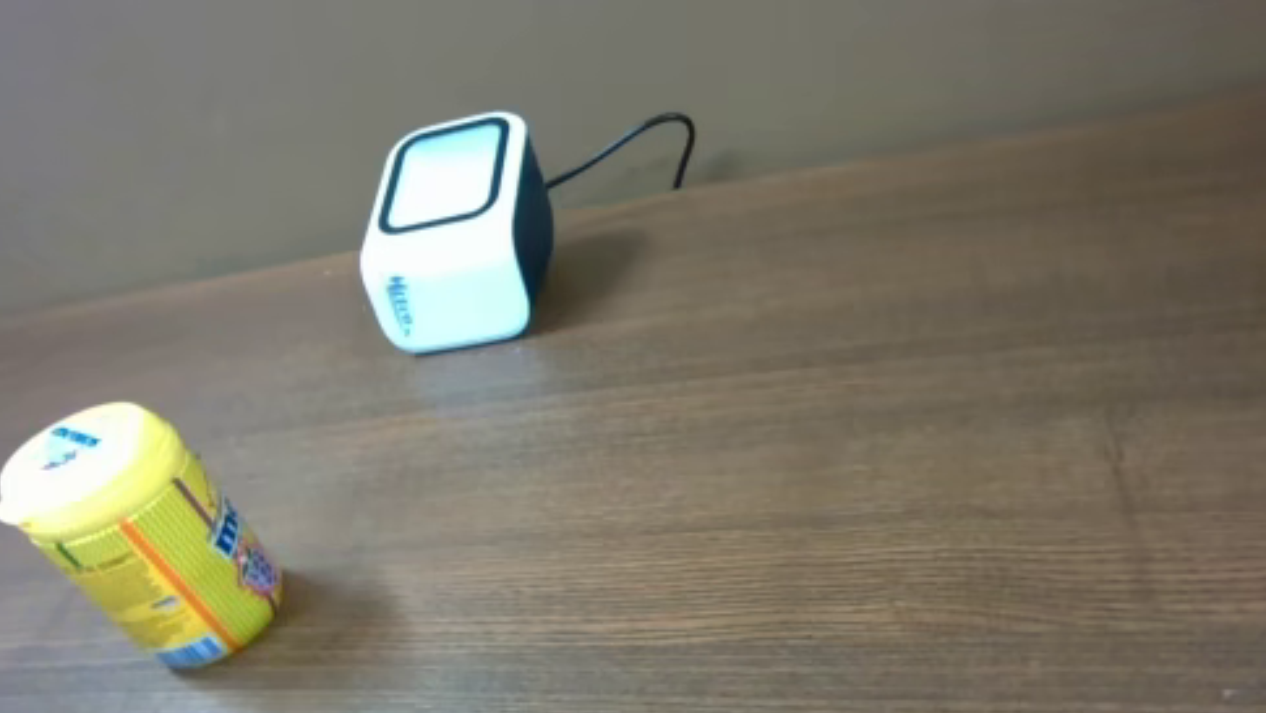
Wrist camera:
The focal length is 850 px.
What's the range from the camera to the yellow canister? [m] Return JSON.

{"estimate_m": 0.276}

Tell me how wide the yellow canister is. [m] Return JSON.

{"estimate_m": 0.061}

